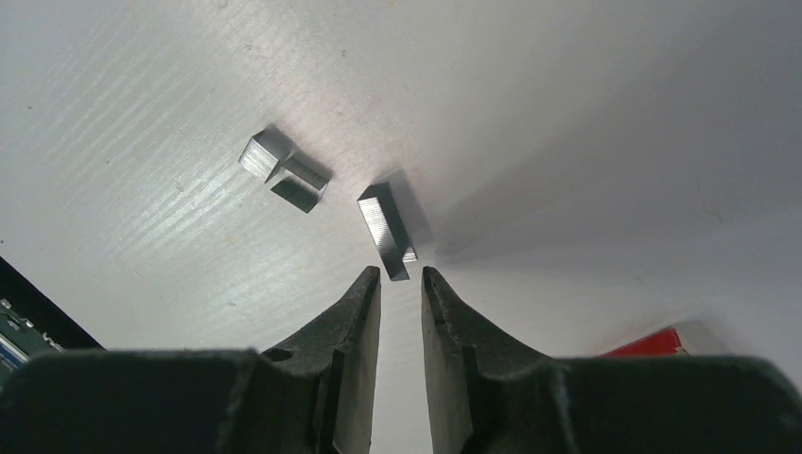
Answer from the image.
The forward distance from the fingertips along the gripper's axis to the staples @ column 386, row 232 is 1.1 centimeters.
